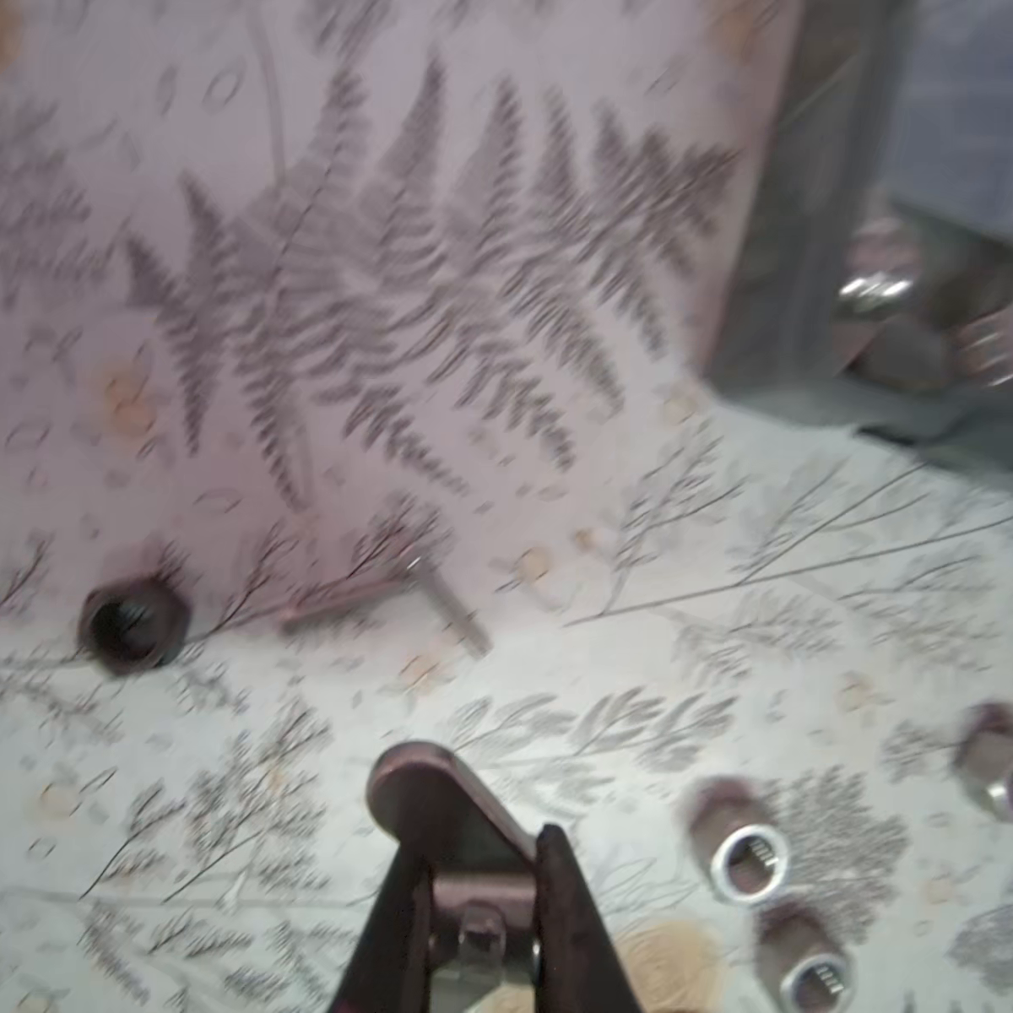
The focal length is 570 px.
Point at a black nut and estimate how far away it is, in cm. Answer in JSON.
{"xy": [133, 617], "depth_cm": 13.7}
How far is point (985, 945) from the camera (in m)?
0.19
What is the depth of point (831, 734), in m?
0.17
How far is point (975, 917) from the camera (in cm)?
18.5
